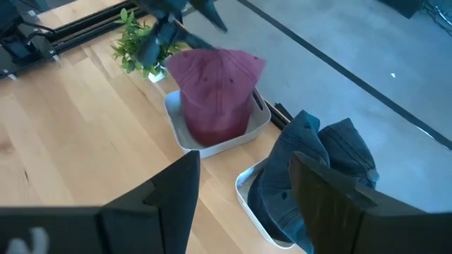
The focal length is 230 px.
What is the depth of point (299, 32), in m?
1.972
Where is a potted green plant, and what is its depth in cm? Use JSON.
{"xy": [135, 32], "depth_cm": 45.2}
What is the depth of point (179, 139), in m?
0.506
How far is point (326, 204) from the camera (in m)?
0.080
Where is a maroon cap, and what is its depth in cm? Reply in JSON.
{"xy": [215, 75], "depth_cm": 43.0}
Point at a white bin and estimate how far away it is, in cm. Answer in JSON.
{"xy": [261, 115], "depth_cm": 52.8}
